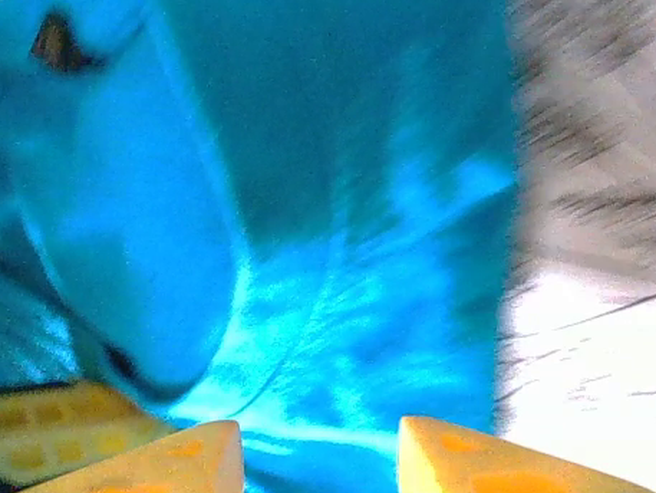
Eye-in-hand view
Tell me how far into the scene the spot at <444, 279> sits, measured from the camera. 0.113 meters
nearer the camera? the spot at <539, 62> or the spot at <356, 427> the spot at <539, 62>
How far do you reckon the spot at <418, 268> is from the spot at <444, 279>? 0.006 meters
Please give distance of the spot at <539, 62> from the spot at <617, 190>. 0.026 meters
